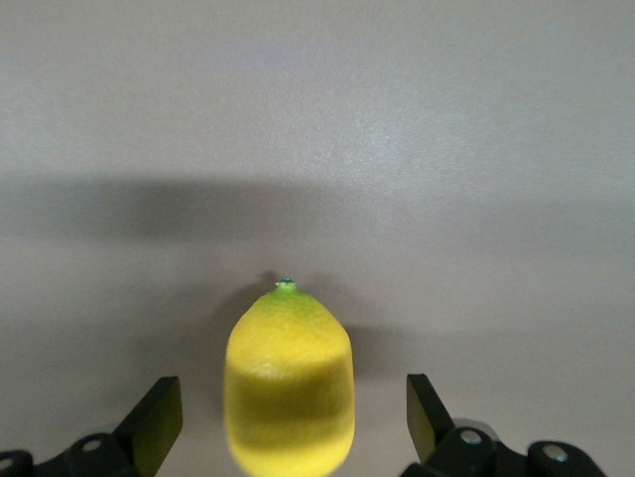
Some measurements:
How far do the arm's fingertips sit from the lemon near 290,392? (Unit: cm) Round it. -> It measures 2 centimeters.
